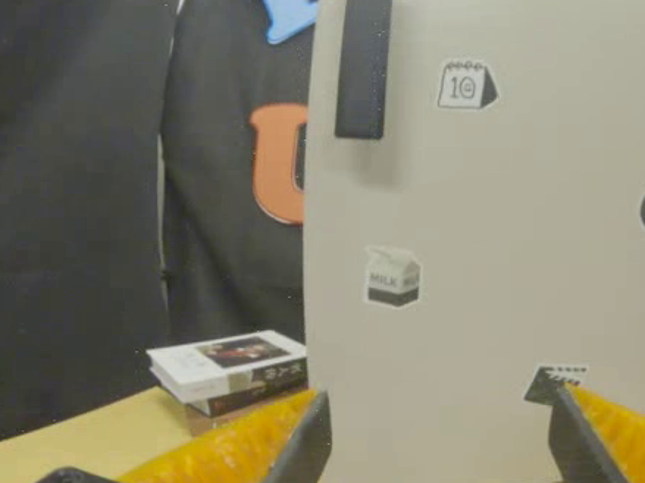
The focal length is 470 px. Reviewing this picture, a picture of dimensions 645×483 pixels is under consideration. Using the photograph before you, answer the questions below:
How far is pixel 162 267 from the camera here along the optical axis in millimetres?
1177

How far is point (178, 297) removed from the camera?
3.934 feet

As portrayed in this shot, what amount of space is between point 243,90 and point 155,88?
23.8 cm

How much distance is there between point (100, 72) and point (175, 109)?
23.5cm

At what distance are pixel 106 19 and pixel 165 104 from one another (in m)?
0.309

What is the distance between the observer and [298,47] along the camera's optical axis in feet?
3.339

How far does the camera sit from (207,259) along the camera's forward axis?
45.60 inches

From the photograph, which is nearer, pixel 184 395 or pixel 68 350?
pixel 184 395

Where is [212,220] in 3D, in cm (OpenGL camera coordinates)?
(-26.7, 5.3, -111.8)

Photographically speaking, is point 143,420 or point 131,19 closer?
point 143,420

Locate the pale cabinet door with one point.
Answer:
[512, 162]

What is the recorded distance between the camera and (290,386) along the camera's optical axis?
0.816 meters

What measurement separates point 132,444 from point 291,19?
3.424ft

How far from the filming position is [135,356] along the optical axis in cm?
110.5

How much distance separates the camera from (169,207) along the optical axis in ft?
3.837

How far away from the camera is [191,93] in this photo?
110.3 cm

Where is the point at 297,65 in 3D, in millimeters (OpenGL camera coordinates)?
(-73, 459, -1022)
